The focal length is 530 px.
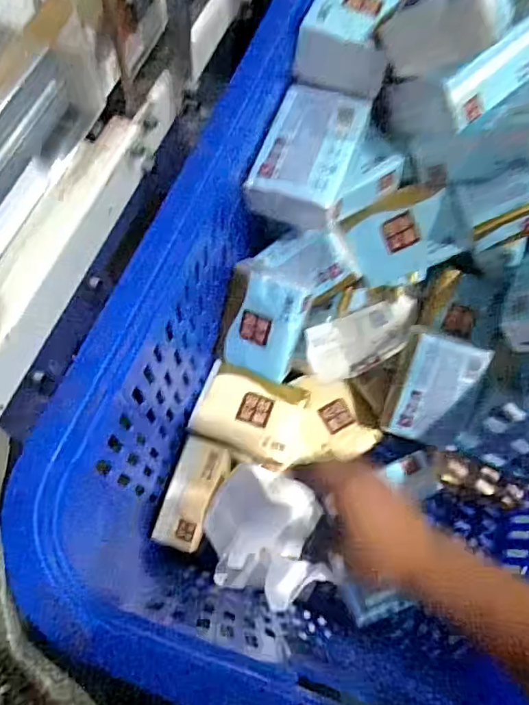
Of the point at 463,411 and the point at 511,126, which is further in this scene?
the point at 463,411

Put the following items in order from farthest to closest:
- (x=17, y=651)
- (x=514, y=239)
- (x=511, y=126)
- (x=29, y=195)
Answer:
(x=514, y=239) > (x=511, y=126) > (x=29, y=195) > (x=17, y=651)

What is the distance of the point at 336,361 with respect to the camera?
23.30 inches

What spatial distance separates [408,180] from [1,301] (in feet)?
1.350

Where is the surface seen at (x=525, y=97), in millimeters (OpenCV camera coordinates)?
(232, -227, 469)

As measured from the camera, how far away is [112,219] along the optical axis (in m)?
0.467

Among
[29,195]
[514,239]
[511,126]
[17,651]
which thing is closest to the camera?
[17,651]

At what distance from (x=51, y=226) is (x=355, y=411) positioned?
404mm

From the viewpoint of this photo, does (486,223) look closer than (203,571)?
Yes

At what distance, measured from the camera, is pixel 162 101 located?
482 mm

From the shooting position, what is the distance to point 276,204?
500mm

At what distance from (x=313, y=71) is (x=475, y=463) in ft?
1.532

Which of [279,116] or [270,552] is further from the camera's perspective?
[270,552]

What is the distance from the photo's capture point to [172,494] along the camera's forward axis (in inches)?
22.47

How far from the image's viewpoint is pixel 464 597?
318 millimetres

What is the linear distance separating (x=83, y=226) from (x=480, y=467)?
50.8cm

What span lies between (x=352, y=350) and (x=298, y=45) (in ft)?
1.030

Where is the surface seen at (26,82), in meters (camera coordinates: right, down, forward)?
(-0.150, -0.170, 0.332)

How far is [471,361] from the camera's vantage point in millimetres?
575

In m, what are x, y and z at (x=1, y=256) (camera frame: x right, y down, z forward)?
(-0.192, -0.070, 0.384)

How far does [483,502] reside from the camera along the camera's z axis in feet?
2.098

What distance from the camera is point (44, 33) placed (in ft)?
1.135

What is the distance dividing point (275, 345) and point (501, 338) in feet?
0.789
